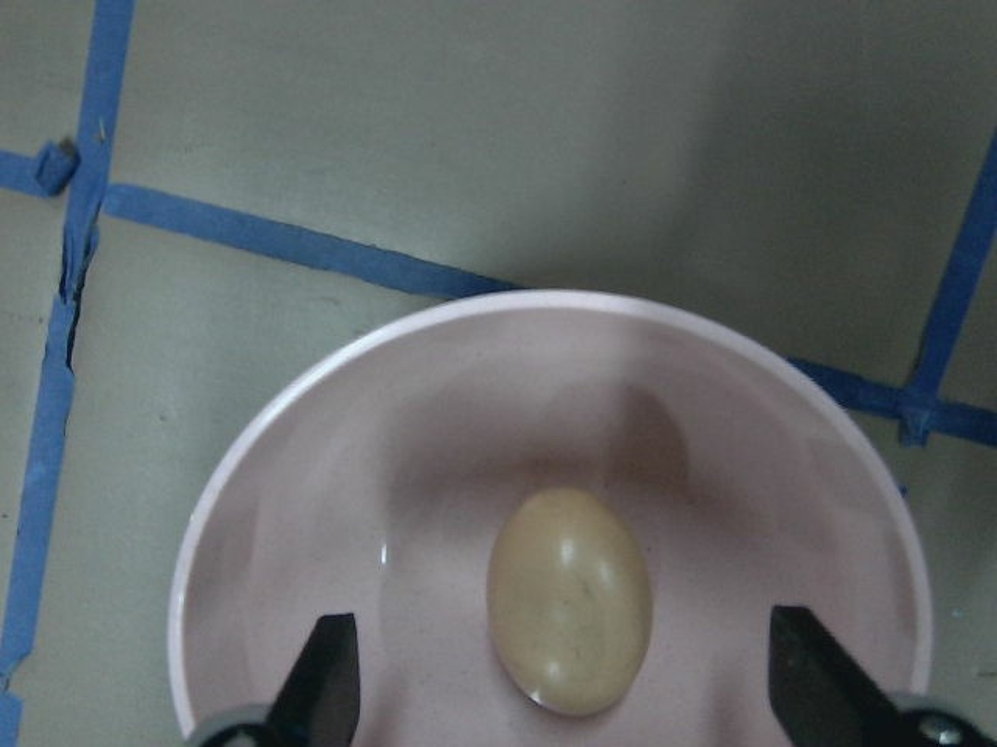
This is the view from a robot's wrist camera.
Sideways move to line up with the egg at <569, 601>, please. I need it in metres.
Right: 0.004 metres.

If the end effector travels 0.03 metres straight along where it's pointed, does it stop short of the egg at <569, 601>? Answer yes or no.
No.

